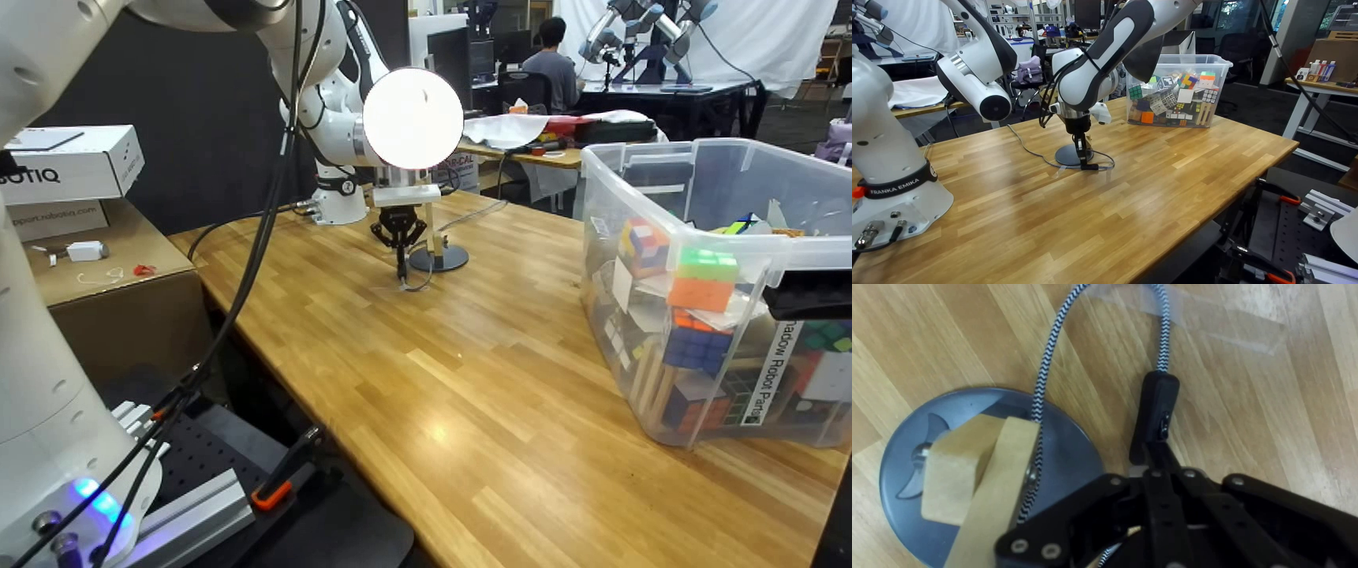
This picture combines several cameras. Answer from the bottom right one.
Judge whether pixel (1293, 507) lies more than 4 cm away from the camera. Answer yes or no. Yes.
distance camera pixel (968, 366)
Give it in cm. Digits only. 17.0
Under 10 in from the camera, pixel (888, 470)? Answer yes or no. Yes.
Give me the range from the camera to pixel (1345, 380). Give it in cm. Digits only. 18.6
